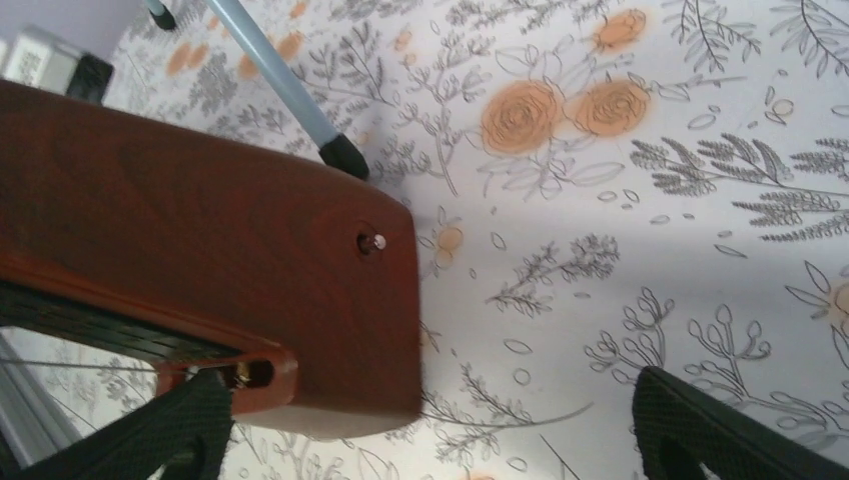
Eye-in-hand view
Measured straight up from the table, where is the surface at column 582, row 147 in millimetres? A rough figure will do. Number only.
0

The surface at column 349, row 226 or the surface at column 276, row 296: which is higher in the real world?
surface at column 276, row 296

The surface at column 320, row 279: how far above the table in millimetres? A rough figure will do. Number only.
59

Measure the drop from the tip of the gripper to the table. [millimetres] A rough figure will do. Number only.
77

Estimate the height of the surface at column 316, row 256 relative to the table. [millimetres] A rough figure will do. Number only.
61

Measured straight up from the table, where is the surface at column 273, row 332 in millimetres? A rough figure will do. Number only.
74

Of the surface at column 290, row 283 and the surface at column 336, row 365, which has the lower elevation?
surface at column 336, row 365

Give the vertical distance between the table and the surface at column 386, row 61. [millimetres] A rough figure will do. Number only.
0

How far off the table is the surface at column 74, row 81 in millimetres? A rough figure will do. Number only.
111

